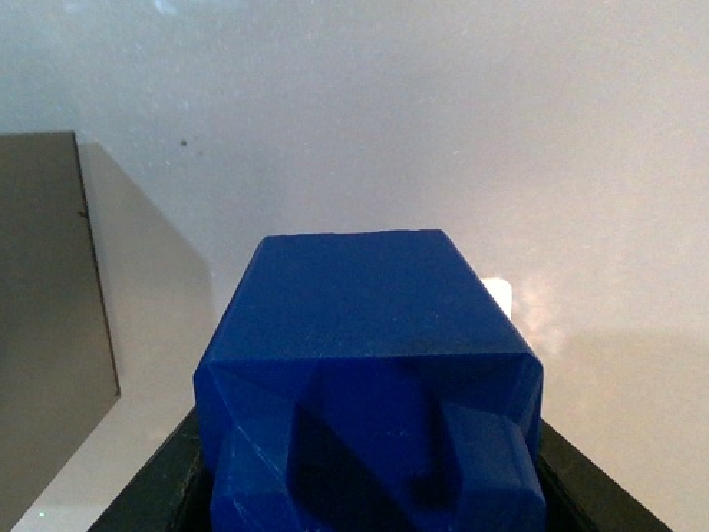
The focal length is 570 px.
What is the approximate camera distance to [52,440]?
145 mm

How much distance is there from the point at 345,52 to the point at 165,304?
9.5 cm

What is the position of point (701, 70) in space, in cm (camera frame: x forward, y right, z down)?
(16.9, 9.8, -5.5)

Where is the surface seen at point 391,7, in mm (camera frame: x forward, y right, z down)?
(164, 10, -73)

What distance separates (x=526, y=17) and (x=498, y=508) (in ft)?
0.47

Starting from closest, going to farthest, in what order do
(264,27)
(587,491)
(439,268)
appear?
(587,491) < (439,268) < (264,27)

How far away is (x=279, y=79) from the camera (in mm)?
168

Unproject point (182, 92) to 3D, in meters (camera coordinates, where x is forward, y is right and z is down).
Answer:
(0.168, -0.051, -0.052)

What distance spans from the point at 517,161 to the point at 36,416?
5.94 inches

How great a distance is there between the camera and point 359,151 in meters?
0.17

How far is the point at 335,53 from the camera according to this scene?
166 mm

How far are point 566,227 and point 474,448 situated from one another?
12.5cm

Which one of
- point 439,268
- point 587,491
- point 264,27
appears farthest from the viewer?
point 264,27

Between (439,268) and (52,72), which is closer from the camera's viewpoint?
(439,268)

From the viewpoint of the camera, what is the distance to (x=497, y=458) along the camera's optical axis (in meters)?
0.07

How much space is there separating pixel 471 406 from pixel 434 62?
0.12 meters

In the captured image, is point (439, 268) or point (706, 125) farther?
point (706, 125)

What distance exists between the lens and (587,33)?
167mm

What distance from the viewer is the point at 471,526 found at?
0.07 m

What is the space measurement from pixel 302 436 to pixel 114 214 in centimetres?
12.8

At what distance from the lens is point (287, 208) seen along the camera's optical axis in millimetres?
175

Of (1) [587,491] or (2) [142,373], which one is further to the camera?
(2) [142,373]

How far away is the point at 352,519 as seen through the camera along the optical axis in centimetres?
7.5
